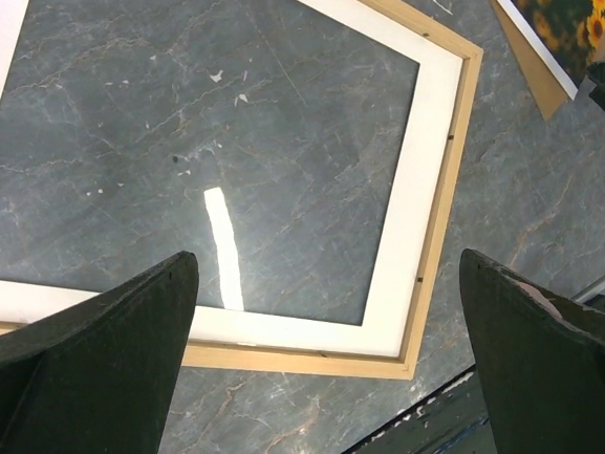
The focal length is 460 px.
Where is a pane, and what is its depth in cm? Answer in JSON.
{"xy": [199, 123], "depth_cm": 33.9}
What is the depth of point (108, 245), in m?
0.31
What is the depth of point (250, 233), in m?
0.36
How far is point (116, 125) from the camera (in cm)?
31.1
